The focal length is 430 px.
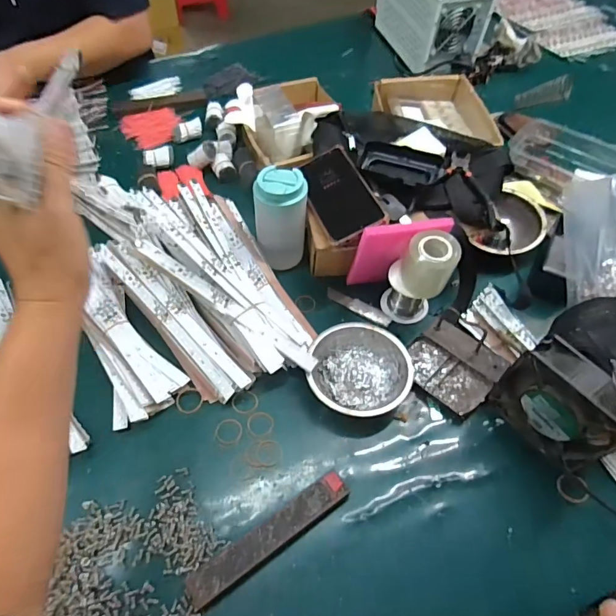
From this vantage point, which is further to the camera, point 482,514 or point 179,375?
point 179,375

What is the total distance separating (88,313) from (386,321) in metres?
0.399

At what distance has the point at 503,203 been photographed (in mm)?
722

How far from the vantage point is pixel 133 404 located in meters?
0.500

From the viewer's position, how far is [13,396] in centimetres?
25.8

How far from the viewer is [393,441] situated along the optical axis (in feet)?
1.672

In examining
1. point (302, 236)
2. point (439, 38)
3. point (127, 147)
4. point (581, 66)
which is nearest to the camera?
point (302, 236)

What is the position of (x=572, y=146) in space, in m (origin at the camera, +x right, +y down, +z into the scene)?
(0.467, -0.283, 0.846)

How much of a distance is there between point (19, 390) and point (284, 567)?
314 mm

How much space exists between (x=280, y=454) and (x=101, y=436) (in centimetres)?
21.7

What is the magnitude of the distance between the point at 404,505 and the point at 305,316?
0.272 metres

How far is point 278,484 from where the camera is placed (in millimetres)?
474

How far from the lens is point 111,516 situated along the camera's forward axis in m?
0.437

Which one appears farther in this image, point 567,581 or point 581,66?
point 581,66

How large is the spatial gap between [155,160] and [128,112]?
210 millimetres

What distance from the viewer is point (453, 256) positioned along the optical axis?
0.530 metres

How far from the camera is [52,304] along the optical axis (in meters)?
0.284

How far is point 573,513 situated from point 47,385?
1.748ft

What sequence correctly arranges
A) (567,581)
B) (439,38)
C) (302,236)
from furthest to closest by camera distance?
(439,38), (302,236), (567,581)

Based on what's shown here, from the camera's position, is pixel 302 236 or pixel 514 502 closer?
pixel 514 502

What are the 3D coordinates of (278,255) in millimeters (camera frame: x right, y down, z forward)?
(-47, -76, 656)

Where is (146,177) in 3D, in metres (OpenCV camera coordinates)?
(-0.275, -0.216, 0.731)

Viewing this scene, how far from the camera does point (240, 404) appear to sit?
53.5cm
